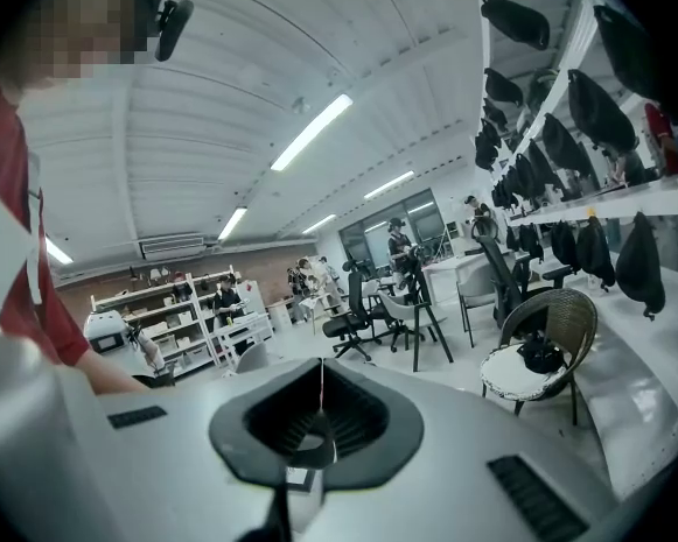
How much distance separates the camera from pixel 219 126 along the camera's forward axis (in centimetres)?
130.0

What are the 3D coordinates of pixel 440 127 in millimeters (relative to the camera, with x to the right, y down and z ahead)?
(1845, -2536, 2406)

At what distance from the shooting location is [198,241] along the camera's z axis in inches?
123.21

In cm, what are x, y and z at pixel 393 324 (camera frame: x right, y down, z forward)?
(80.9, 78.2, 247.4)

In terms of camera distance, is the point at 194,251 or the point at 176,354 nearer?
the point at 176,354

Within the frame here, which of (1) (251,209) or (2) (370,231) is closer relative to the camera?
(1) (251,209)

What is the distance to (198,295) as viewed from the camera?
3069mm

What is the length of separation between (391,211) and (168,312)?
19.034ft

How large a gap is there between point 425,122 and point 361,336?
359.2 centimetres

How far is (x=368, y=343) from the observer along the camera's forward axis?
91.68 inches

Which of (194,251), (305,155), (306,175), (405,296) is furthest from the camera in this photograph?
(194,251)

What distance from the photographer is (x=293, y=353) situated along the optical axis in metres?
2.716

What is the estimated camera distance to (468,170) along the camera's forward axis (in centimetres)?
348.6

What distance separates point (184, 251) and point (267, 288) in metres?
2.342

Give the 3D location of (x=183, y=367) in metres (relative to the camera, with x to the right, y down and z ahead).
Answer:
(-3.019, 1.920, 2.436)

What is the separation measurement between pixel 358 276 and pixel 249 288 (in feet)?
10.363

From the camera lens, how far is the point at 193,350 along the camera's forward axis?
8.999ft

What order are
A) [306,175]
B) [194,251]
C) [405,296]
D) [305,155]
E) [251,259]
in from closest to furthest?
[405,296], [305,155], [306,175], [194,251], [251,259]

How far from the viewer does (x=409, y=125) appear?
2254 millimetres

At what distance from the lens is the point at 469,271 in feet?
7.633

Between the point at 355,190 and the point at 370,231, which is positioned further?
the point at 370,231

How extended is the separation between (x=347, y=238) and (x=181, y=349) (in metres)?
4.651

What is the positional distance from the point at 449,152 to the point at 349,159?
8.146ft
